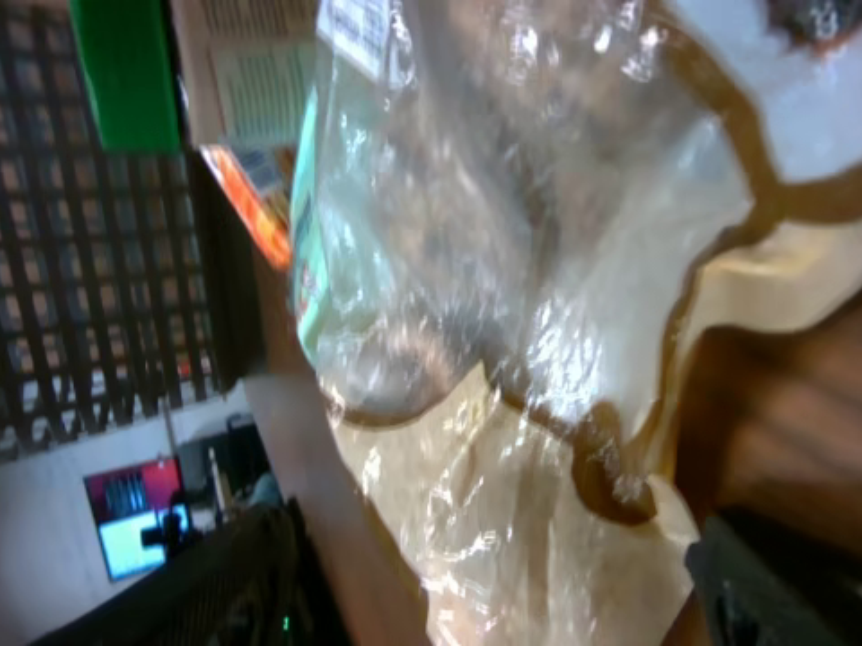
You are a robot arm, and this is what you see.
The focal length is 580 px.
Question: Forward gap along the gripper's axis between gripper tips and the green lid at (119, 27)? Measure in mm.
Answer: about 125 millimeters

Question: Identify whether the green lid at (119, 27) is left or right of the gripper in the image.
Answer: left

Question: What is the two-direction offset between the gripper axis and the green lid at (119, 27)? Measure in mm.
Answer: left 117 millimeters; up 79 millimeters

